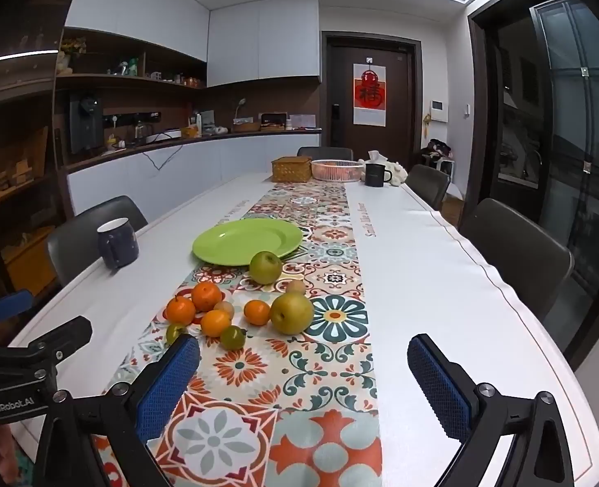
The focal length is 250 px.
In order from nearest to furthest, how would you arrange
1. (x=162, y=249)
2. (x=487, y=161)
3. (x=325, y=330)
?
(x=325, y=330)
(x=162, y=249)
(x=487, y=161)

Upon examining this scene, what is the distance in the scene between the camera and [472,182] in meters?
1.625

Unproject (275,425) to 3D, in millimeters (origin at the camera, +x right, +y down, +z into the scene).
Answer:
(-22, 155, 176)

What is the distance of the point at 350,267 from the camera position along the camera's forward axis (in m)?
0.424

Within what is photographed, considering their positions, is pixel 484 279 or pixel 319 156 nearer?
pixel 484 279

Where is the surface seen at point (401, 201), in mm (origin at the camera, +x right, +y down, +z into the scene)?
(357, -150, 829)

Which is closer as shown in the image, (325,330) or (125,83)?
(325,330)

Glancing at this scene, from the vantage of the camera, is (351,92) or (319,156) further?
(351,92)

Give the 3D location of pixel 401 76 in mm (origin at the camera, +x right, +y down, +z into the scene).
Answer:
(1017, -1716, 2002)

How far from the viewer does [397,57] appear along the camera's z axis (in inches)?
75.48

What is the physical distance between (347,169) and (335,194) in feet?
0.858

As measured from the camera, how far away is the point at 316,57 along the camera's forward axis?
5.489ft

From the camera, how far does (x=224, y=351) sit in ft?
0.839

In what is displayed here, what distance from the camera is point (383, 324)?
0.292m

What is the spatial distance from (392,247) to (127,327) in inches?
19.35

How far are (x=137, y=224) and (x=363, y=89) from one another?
237.4 cm

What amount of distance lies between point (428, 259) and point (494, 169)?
1.757 m

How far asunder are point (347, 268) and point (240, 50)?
7.363 feet

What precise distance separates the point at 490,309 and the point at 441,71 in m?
2.554

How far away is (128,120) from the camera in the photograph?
4.402 feet

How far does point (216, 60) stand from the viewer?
1755mm

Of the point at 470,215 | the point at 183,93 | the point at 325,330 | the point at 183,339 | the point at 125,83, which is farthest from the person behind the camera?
the point at 183,93

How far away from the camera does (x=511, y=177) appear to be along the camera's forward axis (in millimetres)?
1567
